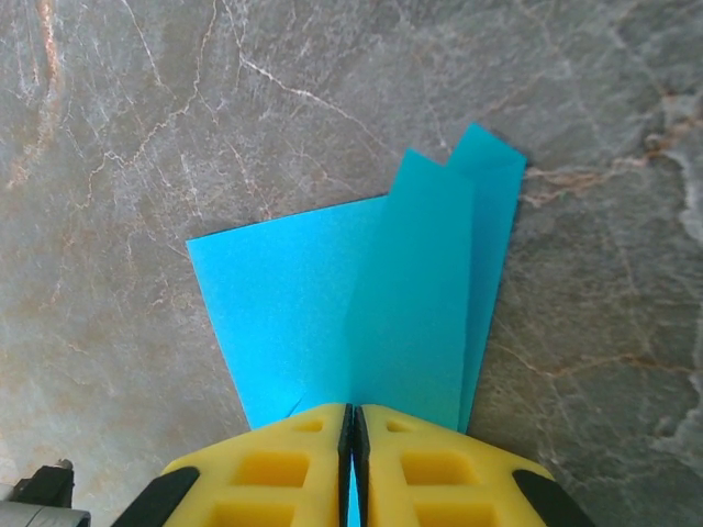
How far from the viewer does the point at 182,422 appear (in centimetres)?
15.4

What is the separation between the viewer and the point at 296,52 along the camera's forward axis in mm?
74

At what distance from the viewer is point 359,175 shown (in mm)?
73

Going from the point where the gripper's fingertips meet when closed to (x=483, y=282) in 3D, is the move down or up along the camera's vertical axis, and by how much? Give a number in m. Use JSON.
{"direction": "up", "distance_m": 0.032}

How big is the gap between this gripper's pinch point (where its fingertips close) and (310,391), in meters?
0.01

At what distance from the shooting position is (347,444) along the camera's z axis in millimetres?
79

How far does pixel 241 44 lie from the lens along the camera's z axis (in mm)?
81

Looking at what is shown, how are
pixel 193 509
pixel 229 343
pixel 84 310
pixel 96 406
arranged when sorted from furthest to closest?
pixel 96 406 → pixel 84 310 → pixel 229 343 → pixel 193 509

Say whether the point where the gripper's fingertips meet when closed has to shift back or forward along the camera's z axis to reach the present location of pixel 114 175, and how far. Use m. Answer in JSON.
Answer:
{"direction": "forward", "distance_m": 0.034}

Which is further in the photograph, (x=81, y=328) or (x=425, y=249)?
(x=81, y=328)

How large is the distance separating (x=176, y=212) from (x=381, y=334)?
2.64 inches

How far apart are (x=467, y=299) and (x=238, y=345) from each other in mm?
66

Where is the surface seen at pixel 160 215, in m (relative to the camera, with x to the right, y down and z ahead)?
(-0.054, -0.012, 0.118)

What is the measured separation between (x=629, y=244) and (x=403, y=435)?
0.151 feet

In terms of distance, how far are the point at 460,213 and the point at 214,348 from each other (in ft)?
0.29

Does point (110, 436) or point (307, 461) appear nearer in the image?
point (307, 461)

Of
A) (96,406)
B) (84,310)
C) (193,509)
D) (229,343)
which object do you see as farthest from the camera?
(96,406)

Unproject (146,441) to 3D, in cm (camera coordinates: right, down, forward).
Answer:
(-9.1, 7.9, 18.5)

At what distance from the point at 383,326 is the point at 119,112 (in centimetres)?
9.3

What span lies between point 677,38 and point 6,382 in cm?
47.2

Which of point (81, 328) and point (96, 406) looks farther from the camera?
point (96, 406)

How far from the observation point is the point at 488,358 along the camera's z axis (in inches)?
2.73

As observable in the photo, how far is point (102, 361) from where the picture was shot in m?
0.19

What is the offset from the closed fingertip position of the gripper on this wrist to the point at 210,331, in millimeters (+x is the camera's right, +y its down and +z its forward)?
(-41, -15, 28)

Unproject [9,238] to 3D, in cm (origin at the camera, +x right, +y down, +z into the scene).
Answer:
(-17.7, -1.1, 21.7)

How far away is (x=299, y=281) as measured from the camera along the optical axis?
0.09 meters

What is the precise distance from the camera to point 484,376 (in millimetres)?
71
